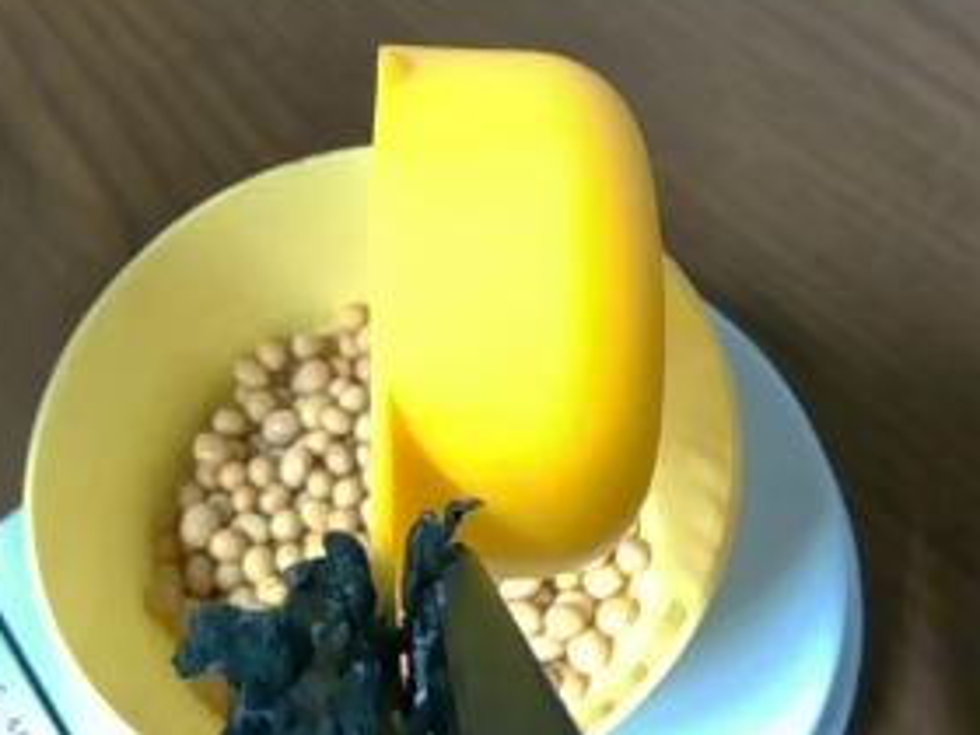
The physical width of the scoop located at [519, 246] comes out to 3 centimetres.
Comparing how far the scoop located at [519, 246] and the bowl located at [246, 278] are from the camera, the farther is the bowl.
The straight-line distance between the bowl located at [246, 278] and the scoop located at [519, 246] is 13 centimetres.
